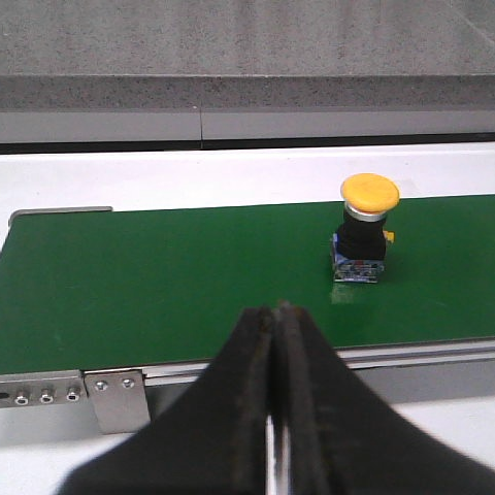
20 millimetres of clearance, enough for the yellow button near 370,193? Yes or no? No.
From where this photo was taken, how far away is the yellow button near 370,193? I'd estimate 319 millimetres.
